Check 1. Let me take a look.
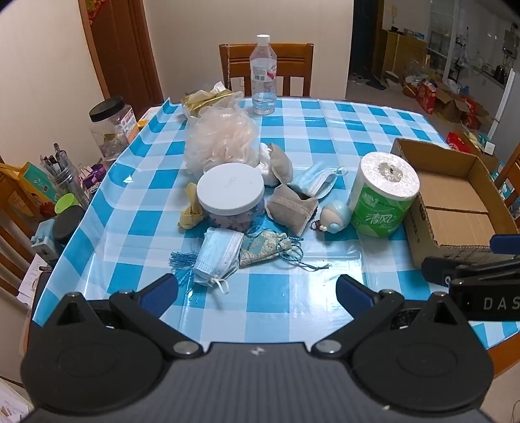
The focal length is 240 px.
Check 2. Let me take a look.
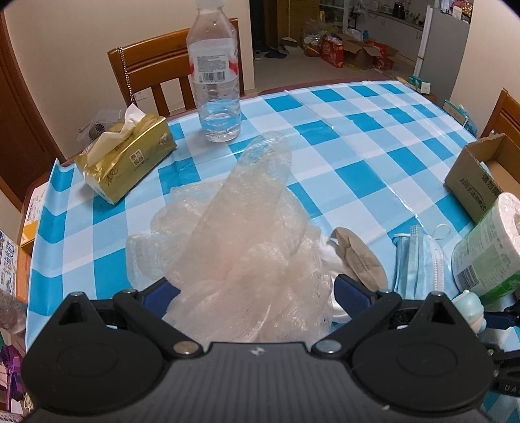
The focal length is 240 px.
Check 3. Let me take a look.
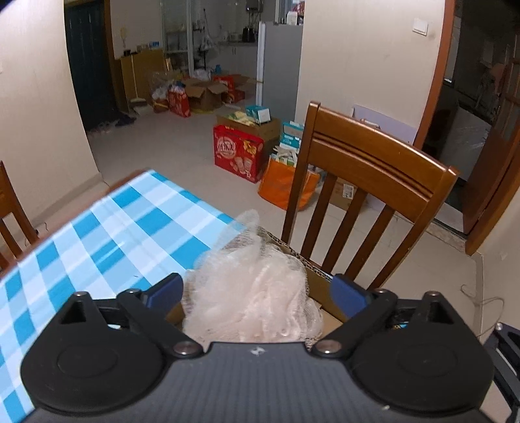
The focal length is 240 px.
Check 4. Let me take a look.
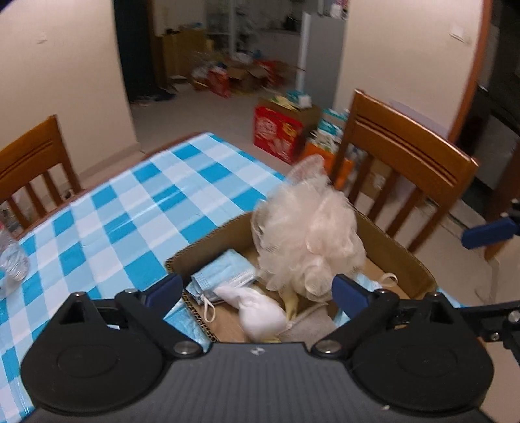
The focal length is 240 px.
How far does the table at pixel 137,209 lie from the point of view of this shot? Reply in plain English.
Its depth is about 41.9 cm.
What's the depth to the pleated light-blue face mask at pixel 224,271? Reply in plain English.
I'd estimate 28.8 cm.
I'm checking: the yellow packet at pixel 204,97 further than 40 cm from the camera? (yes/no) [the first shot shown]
yes
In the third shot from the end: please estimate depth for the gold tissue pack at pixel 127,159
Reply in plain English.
It's roughly 28.2 cm from the lens.
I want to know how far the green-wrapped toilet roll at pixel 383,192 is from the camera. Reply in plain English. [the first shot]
Approximately 28.9 cm.
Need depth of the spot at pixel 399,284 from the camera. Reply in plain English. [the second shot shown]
I'd say 20.4 cm.
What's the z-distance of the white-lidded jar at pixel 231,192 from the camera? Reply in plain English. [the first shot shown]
I'd say 33.6 cm.
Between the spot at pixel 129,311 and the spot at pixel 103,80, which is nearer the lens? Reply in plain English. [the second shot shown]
That's the spot at pixel 129,311.
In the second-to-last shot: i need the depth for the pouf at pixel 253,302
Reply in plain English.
Somewhere near 18.9 cm.
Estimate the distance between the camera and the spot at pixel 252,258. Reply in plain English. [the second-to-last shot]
Depth: 20.2 cm.
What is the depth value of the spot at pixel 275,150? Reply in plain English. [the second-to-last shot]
153.7 cm from the camera.
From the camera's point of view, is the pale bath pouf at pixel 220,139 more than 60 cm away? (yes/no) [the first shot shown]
no
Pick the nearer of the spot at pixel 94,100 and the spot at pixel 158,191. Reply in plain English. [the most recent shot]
The spot at pixel 158,191, by the look of it.
